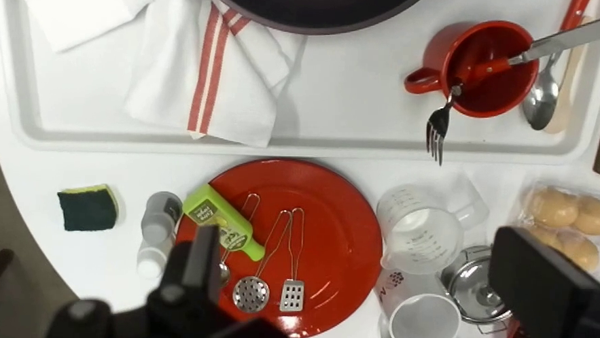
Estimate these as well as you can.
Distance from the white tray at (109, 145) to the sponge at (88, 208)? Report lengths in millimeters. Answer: approximately 91mm
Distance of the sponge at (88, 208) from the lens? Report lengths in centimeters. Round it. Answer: approximately 59cm
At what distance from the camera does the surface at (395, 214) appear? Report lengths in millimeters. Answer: approximately 570mm
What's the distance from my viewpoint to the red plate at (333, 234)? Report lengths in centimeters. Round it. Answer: approximately 60cm
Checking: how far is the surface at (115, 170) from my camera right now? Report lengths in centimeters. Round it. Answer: approximately 58cm
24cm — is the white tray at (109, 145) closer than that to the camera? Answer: no
